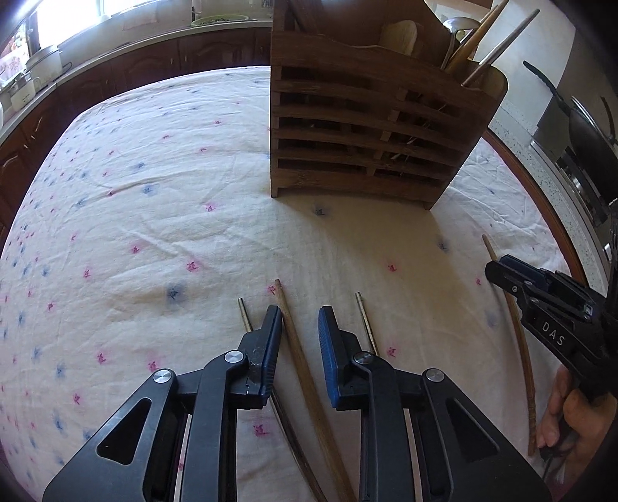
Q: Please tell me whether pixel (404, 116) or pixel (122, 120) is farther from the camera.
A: Pixel (122, 120).
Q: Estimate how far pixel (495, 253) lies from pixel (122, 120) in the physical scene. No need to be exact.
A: 48 cm.
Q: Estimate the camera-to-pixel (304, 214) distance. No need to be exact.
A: 16 cm.
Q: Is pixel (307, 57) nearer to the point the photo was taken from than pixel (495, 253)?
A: Yes.
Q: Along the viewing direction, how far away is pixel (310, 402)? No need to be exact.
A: 10 cm.
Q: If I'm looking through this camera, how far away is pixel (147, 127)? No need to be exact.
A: 21 cm.
